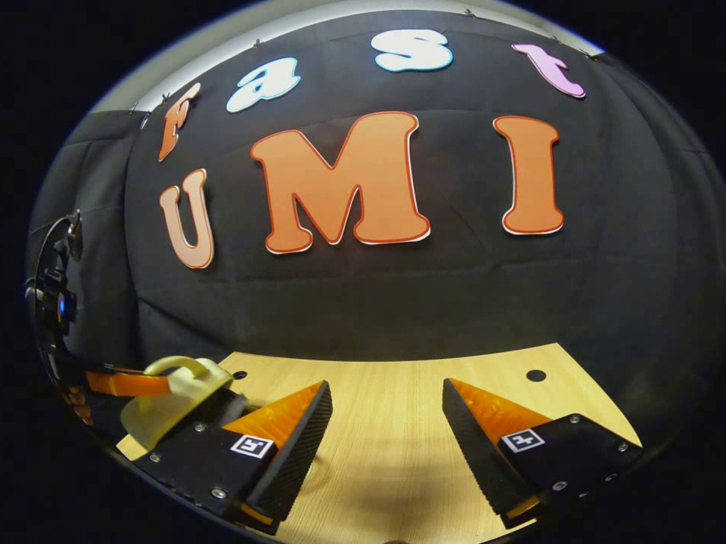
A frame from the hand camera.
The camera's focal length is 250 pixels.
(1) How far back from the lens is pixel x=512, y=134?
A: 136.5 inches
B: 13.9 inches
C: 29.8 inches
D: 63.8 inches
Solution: B: 13.9 inches
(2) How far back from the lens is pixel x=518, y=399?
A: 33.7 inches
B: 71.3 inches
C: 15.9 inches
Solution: C: 15.9 inches
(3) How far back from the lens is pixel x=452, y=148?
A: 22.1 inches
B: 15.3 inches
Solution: B: 15.3 inches
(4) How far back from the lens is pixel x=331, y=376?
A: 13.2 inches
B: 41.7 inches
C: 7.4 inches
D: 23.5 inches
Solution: D: 23.5 inches
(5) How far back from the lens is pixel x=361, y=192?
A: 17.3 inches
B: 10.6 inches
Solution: A: 17.3 inches
